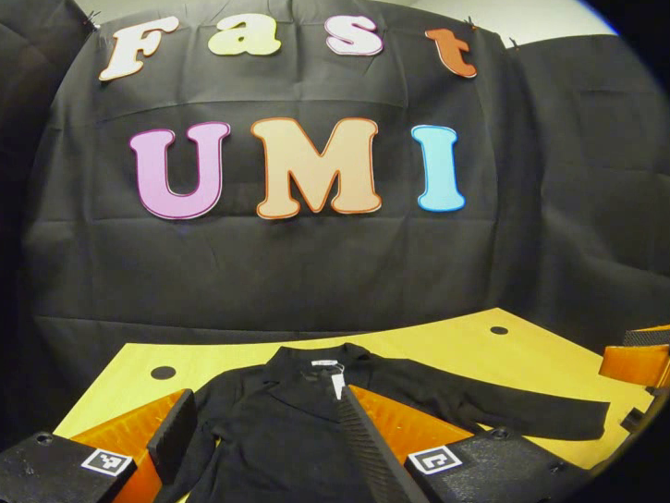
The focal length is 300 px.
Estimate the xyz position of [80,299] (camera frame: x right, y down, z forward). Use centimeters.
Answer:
(-72.8, 16.4, 60.4)

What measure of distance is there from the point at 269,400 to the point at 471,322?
1.910 feet

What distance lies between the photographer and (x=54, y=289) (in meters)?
0.552

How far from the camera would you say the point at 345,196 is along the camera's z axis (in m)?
0.749

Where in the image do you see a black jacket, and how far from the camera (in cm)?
[270, 470], 25.5 cm

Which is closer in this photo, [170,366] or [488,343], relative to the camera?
[170,366]

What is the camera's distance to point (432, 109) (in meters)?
0.738

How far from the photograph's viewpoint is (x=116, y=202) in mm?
642

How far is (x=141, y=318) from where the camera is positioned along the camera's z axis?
2.219ft

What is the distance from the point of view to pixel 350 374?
523mm

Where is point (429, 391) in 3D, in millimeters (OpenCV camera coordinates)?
(184, 279, 455)

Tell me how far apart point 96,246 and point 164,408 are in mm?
807

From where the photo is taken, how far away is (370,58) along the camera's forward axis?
2.341 ft

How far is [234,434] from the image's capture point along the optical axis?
0.326 meters

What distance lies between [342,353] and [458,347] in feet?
0.911

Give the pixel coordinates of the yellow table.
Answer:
(510,349)

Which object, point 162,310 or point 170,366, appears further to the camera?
point 162,310

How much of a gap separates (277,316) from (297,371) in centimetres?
26.6

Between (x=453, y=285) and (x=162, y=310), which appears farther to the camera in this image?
(x=453, y=285)
